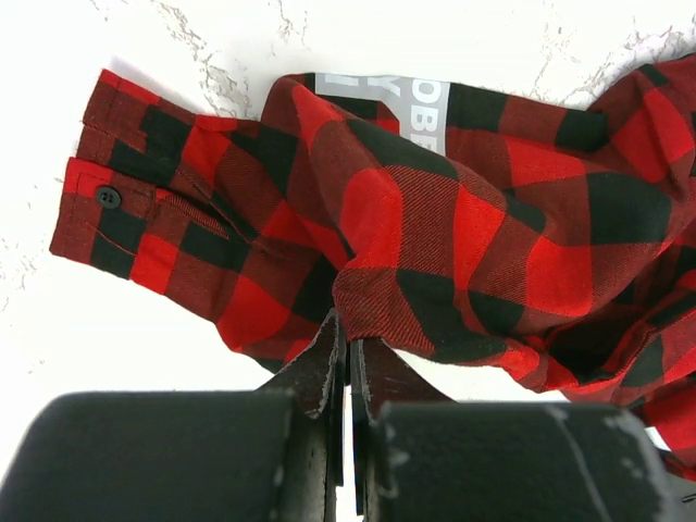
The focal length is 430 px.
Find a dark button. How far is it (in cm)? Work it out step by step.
Location: (108, 197)
Endpoints: (99, 188), (118, 207)
Span in the image = √((118 − 99)² + (207 − 188)²) = 27 px
Real span ≈ 1.3 cm
Depth = focal length × real span / span in the image = 430 × 1.3 / 27 = 20.7 cm
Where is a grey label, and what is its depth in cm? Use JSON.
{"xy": [423, 113], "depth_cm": 22.5}
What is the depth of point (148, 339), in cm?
25.6
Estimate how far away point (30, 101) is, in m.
0.198
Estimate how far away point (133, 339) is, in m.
0.255
